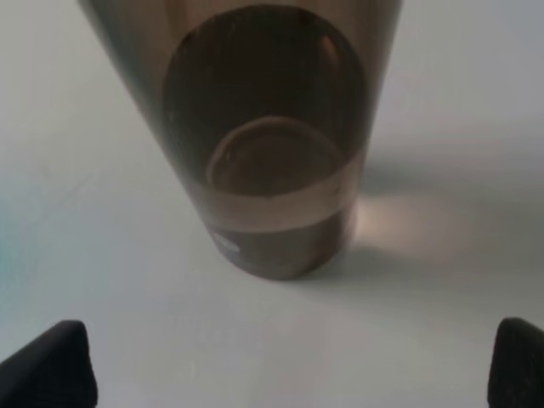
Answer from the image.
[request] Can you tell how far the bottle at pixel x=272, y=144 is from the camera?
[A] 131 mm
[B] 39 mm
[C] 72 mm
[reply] A
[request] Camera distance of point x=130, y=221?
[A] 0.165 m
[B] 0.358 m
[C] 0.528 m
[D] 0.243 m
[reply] D
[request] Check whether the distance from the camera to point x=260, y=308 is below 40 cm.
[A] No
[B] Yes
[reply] B
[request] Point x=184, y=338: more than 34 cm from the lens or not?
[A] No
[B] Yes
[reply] A
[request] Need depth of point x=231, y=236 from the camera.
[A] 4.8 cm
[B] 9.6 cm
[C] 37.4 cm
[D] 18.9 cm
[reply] D
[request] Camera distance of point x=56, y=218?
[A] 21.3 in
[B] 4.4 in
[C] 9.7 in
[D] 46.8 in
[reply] C
